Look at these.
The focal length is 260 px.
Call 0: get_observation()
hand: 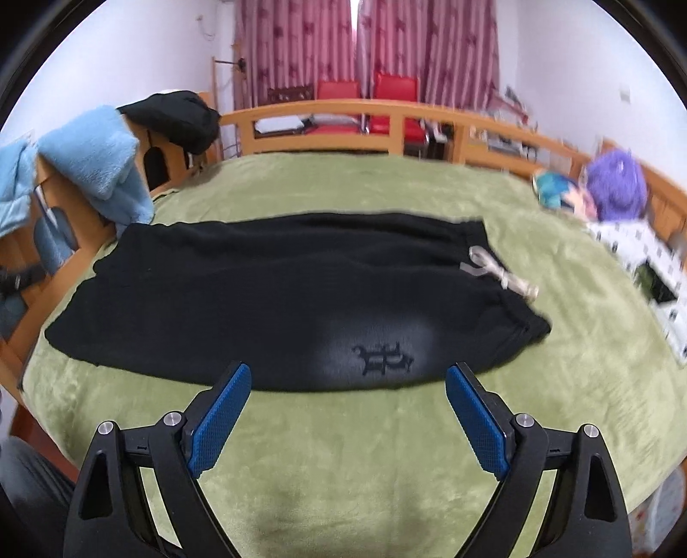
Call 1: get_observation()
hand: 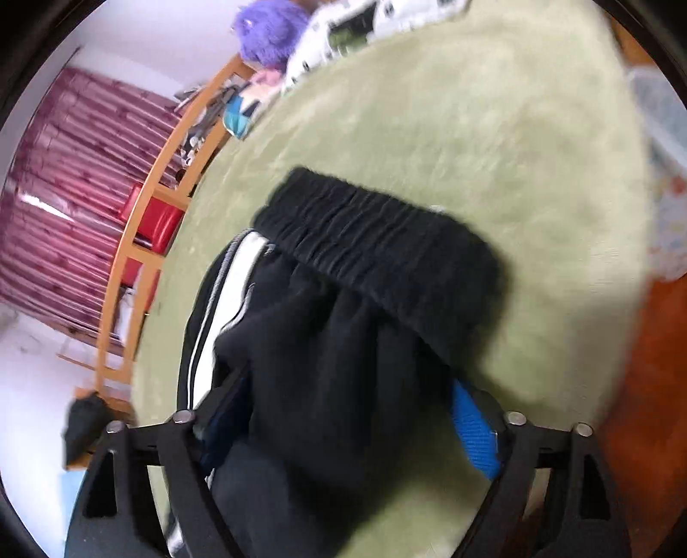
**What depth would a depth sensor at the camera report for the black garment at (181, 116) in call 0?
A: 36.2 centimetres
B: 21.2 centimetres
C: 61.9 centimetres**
C

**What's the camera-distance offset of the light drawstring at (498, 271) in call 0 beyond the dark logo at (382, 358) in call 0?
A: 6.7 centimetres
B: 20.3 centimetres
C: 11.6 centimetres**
C

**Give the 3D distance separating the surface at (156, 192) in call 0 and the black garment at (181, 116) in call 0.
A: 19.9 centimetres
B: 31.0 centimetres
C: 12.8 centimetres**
B

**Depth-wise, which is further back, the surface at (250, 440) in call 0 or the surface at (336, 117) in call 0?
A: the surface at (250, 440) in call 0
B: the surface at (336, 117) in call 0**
B

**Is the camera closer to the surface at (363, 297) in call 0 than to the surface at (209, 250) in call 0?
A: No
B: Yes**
B

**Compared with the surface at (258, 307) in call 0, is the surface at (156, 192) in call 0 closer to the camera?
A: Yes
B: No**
B

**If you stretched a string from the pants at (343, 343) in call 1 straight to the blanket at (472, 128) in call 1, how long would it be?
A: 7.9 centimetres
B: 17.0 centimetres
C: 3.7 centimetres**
B

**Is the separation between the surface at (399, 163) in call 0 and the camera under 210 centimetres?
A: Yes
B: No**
A

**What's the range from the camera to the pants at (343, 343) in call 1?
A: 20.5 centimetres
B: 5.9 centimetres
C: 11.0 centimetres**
C

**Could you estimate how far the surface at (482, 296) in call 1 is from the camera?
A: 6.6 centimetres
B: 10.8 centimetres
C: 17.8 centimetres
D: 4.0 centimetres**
B

